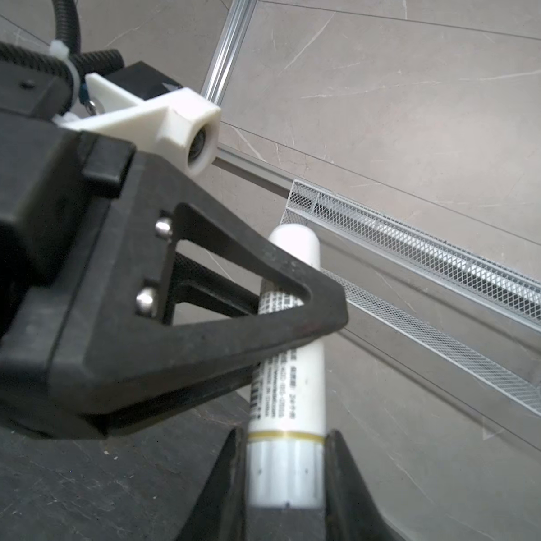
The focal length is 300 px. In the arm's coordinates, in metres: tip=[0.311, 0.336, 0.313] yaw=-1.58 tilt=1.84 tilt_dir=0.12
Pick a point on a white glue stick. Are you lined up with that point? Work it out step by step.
White glue stick: pixel (289, 374)
Where the gripper would land if lowered vertically: (284, 444)
Gap right in the image ~ -0.008 m
Gap up in the image ~ 0.001 m
Image right, in the arm's axes = (cos(yaw), sin(yaw)) = (cos(-1.58), sin(-1.58)) = (-0.009, -1.000)
Image up, in the arm's axes = (-sin(yaw), cos(yaw)) = (1.000, -0.009)
Move = gap right * image right + gap up * image up = -0.008 * (-0.009, -1.000) + 0.001 * (1.000, -0.009) = (0.001, 0.008) m
Goal = tip + move = (0.311, 0.336) + (0.001, 0.008) = (0.312, 0.344) m
Distance to move = sqrt(0.001**2 + 0.008**2) = 0.008 m
Lined up (within 0.02 m)? 0.008 < 0.02, so yes
